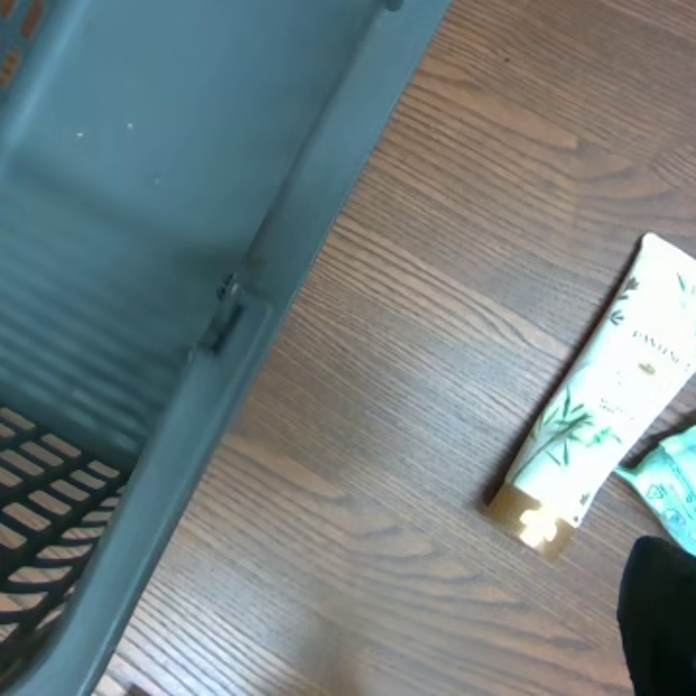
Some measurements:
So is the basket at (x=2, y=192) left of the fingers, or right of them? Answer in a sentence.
To bring the tool in line with the basket, nudge it left.
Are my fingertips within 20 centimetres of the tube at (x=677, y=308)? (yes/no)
No
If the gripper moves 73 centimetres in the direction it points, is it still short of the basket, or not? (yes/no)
No
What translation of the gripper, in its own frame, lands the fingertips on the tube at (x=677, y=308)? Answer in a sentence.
The hand-frame displacement from the fingertips to the tube at (x=677, y=308) is 24.9 centimetres to the right, 7.6 centimetres down and 29.2 centimetres forward.
